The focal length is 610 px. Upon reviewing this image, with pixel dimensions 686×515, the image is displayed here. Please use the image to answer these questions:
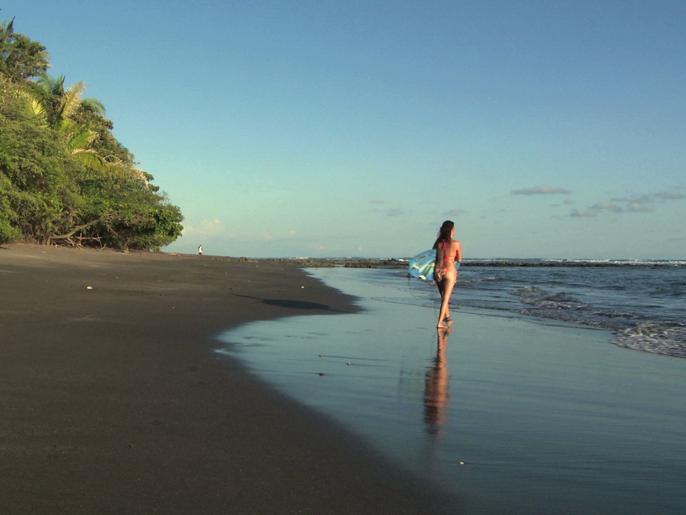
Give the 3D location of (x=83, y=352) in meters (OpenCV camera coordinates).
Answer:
(-2.22, 0.81, 5.16)

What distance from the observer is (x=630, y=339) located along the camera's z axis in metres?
9.18

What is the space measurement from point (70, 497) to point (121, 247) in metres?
33.0

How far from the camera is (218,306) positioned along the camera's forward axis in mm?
10220

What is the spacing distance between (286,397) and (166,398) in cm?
81

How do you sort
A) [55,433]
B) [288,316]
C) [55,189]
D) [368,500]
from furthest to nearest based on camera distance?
[55,189] > [288,316] > [55,433] > [368,500]

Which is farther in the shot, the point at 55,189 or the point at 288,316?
the point at 55,189

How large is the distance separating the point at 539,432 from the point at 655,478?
2.52ft

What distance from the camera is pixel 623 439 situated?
3731 millimetres

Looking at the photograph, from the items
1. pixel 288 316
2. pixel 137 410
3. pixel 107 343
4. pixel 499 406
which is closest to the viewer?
pixel 137 410

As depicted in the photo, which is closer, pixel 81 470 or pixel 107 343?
pixel 81 470

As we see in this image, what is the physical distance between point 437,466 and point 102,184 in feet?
98.7

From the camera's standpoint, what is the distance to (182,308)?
9.27m

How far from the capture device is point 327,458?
3.01 meters

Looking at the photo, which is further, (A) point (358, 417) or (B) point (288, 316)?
(B) point (288, 316)

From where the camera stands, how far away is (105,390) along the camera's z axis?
3.96 m

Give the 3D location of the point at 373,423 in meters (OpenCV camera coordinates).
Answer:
(0.18, 1.00, 3.72)

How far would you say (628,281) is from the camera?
2946cm

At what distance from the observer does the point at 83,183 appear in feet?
96.1

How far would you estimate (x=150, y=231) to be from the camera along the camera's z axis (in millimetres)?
33807

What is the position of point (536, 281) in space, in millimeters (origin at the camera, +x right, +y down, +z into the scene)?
(9095, 1139, 29349)

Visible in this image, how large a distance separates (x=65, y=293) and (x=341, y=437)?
24.5ft

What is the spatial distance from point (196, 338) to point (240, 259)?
44853mm
